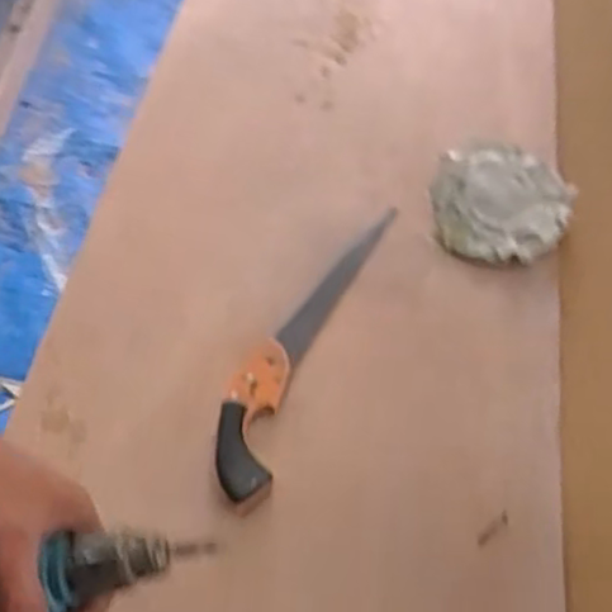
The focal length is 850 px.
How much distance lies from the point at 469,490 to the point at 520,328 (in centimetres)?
18.6

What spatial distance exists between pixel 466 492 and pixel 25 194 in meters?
1.348

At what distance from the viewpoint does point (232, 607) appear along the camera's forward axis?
0.684 metres

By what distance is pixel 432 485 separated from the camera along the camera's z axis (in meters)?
0.757

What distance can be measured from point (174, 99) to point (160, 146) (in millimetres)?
81

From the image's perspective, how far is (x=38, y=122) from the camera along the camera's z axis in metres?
1.960

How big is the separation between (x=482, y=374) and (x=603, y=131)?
14.55 inches

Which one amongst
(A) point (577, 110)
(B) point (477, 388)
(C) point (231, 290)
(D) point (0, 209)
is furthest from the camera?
(D) point (0, 209)

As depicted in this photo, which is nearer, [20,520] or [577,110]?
[20,520]

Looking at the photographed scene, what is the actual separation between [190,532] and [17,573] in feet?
1.062

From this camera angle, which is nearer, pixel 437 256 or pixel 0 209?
pixel 437 256

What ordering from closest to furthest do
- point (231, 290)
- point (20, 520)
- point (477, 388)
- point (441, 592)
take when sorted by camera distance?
point (20, 520) → point (441, 592) → point (477, 388) → point (231, 290)

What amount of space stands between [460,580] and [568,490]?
213 mm

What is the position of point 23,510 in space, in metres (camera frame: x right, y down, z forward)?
(-0.141, 0.102, 0.423)

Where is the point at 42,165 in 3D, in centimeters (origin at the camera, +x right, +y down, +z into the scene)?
(-58.1, -30.9, 189.1)

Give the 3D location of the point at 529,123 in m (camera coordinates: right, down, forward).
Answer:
(0.271, -0.221, 1.032)

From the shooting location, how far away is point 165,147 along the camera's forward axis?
1.056 metres

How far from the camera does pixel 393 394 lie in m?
0.804

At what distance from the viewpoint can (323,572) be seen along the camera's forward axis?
0.711 metres

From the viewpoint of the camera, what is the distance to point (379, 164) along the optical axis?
3.370 feet

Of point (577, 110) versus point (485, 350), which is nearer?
point (485, 350)

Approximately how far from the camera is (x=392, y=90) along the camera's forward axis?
1.097m

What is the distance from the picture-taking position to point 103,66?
2067 millimetres
